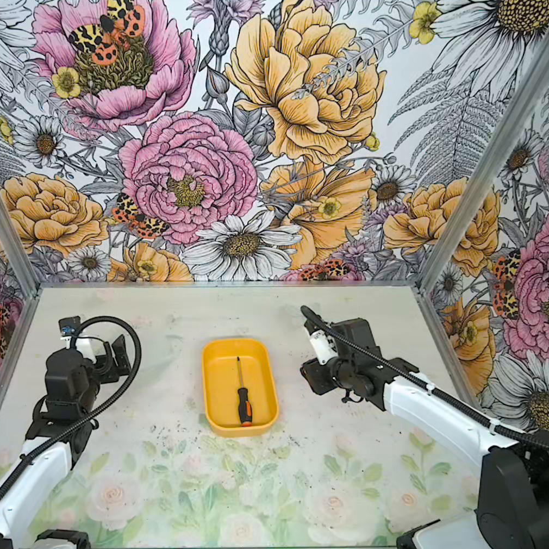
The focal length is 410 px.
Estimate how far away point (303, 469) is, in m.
0.887
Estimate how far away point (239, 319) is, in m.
1.159
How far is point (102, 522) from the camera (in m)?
0.817
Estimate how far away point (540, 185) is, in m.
0.848
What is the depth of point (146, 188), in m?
1.037
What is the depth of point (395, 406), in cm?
61.0
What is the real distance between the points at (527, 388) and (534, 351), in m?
0.083
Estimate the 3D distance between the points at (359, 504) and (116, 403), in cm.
55.7
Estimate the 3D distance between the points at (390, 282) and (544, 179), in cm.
49.9
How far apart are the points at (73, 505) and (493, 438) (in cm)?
74.8
